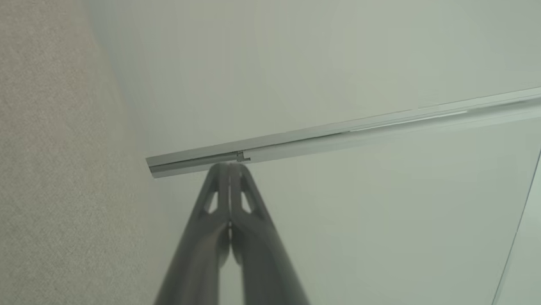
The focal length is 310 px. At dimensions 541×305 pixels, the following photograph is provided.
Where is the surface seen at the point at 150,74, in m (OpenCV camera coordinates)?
(-0.260, -0.172, 0.657)

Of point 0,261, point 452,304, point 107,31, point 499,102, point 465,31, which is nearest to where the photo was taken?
point 0,261

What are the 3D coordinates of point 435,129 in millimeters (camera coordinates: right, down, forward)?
(396, -57, 804)

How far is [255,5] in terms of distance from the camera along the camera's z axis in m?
0.616

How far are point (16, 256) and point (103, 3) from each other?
566 millimetres

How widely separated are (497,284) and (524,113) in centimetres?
67.7

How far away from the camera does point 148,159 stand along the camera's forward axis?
766 mm

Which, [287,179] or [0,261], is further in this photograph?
[287,179]

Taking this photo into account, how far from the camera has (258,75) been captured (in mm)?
691

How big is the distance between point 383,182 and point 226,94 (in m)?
0.485

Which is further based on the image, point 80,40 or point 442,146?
point 442,146

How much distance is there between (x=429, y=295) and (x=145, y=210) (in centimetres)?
112.9

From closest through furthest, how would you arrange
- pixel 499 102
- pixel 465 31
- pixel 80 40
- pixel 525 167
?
pixel 80 40 → pixel 465 31 → pixel 499 102 → pixel 525 167

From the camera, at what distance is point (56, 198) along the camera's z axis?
0.217 metres

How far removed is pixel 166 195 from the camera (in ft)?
2.727

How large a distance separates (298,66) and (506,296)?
1167mm

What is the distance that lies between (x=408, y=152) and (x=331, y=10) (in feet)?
1.355

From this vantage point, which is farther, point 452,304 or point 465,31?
point 452,304

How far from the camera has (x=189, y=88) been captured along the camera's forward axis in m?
0.685

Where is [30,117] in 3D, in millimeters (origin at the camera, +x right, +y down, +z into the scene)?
(-173, -25, 206)

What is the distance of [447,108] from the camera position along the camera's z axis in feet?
2.558

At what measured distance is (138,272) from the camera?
329 millimetres

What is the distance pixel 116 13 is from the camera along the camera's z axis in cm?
58.7
